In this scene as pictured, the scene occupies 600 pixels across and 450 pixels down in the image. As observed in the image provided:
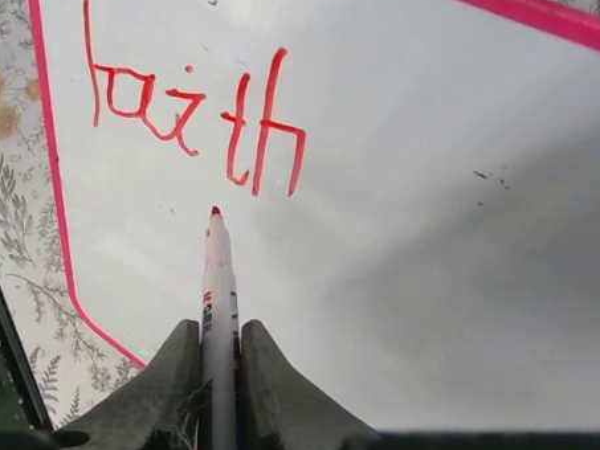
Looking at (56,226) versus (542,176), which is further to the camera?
(56,226)

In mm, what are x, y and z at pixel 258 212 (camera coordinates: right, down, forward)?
(-17, -5, 231)

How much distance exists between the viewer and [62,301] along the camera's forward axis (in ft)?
1.36

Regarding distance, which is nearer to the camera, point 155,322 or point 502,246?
point 502,246

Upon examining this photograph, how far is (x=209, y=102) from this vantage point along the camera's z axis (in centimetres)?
21.4

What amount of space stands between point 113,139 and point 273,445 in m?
0.22

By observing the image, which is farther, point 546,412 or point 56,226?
point 56,226

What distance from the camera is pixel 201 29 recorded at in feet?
0.65

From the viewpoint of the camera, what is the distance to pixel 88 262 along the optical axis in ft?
1.09

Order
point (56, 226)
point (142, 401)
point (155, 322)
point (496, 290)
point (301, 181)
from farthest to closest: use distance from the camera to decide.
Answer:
1. point (56, 226)
2. point (155, 322)
3. point (301, 181)
4. point (496, 290)
5. point (142, 401)

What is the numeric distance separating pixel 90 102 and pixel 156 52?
56 millimetres

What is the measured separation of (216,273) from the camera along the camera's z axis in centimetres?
16.0

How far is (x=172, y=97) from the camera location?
0.22 metres

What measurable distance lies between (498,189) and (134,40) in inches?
5.60

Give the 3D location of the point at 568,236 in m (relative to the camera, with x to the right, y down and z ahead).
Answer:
(0.073, 0.003, 0.167)

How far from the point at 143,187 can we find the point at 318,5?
13.0 cm

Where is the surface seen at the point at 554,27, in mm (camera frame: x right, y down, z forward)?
(58, -45, 143)

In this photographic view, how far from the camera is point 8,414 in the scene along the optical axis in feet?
1.35

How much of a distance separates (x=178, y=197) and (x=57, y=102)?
7.7 centimetres

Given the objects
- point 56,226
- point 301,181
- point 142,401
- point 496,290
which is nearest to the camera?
point 142,401

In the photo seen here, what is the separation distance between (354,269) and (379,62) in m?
0.08

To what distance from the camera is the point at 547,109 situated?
0.15m

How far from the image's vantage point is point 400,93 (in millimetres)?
172
